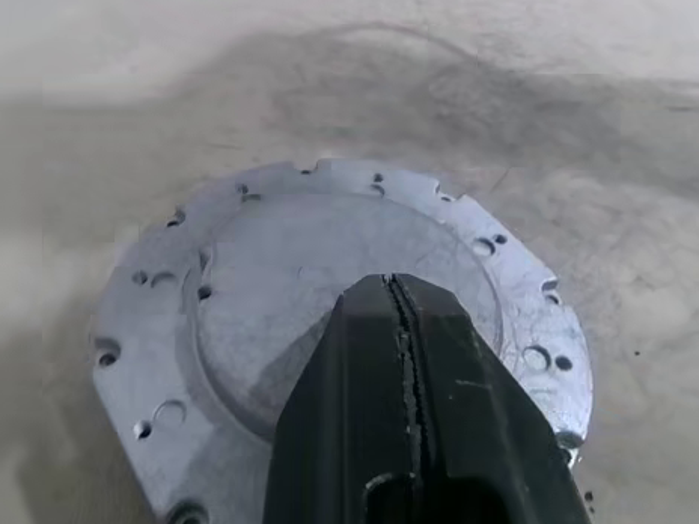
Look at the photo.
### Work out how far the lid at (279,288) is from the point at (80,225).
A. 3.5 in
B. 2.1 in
A. 3.5 in

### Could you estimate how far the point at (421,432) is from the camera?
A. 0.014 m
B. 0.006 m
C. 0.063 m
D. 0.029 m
C. 0.063 m

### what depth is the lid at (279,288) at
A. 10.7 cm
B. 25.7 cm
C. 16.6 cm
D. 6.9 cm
A. 10.7 cm

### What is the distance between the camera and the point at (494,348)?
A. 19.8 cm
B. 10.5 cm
B. 10.5 cm

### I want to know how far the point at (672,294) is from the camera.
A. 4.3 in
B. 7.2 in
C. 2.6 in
B. 7.2 in

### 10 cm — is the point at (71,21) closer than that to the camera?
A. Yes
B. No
B. No

